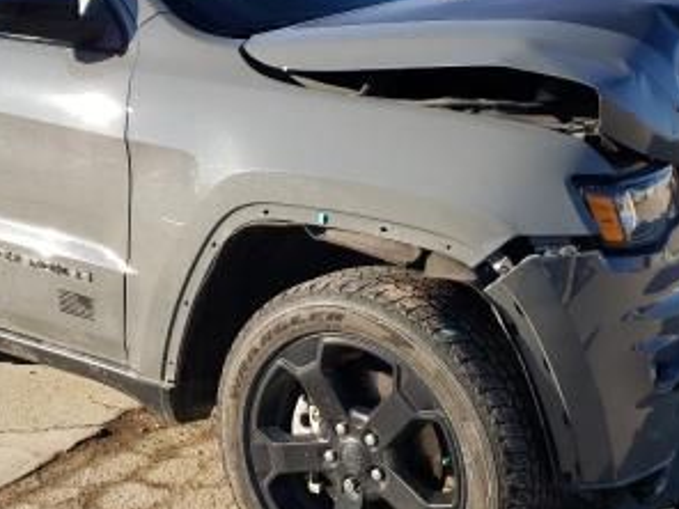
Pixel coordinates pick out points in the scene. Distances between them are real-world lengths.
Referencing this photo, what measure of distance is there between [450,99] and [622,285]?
58 cm

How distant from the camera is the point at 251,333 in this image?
2.99m

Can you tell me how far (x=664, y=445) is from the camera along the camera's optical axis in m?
2.75

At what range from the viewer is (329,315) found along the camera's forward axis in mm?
2854

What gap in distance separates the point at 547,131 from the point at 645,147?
0.21 m

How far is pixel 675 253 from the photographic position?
2.74 metres

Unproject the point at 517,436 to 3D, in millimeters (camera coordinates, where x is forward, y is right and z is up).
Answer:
(2687, 393, -405)

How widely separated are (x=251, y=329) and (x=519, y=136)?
848 mm

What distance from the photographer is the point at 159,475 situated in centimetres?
377

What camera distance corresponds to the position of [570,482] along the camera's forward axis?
2.72m

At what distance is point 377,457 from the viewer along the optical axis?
2882 mm

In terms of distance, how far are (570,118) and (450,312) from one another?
519 mm

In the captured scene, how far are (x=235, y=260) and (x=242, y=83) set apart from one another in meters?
0.46

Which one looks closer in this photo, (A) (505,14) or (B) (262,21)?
(A) (505,14)

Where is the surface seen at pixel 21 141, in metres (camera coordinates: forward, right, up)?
(3.33, -0.90, 0.32)

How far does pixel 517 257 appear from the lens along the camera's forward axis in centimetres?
261

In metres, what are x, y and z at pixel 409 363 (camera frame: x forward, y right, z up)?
(2.75, 0.16, -0.25)

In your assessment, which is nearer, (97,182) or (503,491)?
(503,491)

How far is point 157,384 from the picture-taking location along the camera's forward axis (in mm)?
3221

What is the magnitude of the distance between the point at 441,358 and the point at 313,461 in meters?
0.51
